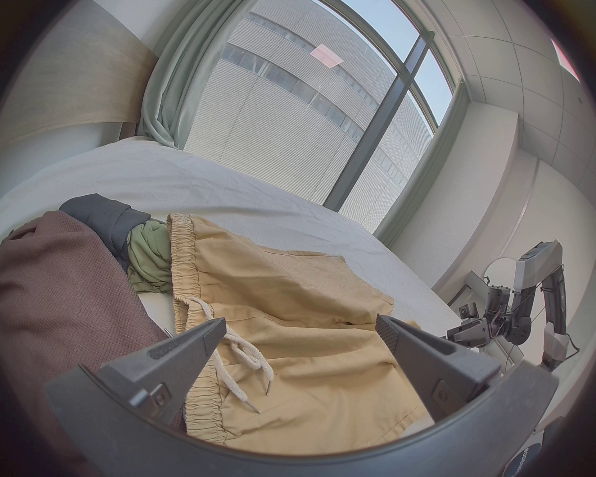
[request] Estimate the distance between the camera and the spot at pixel 302,316. Roughly is fine.
[reply] 21cm
[request] Estimate the distance between the camera and the spot at pixel 430,283. Roughly is fine.
[reply] 148cm
[request] Estimate the distance between the camera and the spot at pixel 384,252. Roughly is fine.
[reply] 104cm
[request] Estimate the distance between the camera and the spot at pixel 442,256. Roughly is fine.
[reply] 144cm
[request] Estimate the distance between the camera and the spot at pixel 305,324. Roughly is fine.
[reply] 21cm
